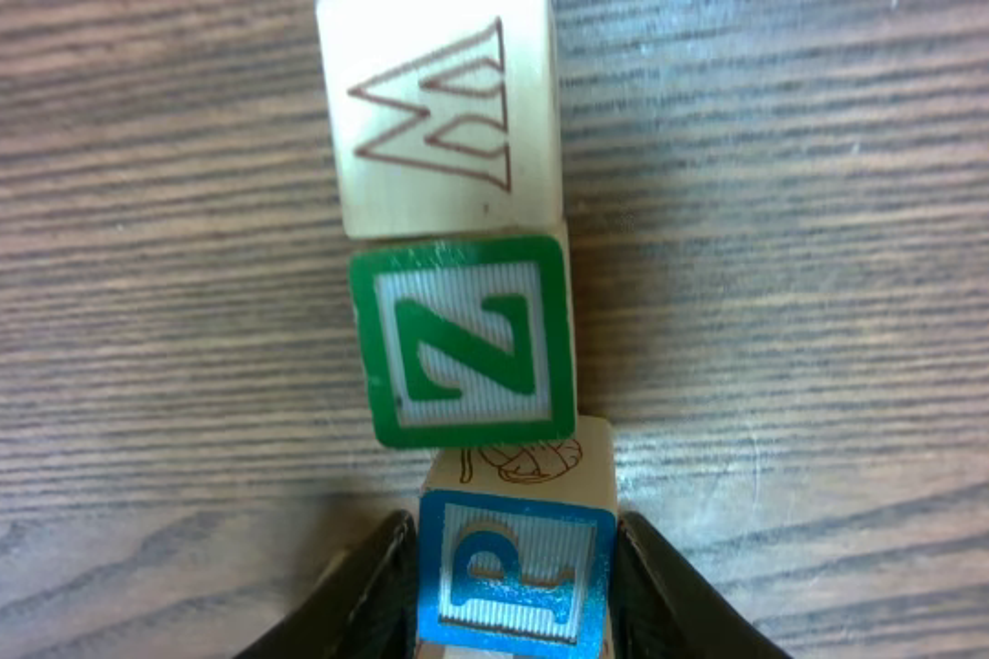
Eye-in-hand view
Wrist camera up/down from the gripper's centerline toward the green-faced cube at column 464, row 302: up
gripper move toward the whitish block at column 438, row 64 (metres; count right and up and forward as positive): [-0.009, +0.070, +0.009]
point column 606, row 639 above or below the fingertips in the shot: below
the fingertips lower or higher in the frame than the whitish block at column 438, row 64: lower
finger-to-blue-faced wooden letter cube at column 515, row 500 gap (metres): 0.014
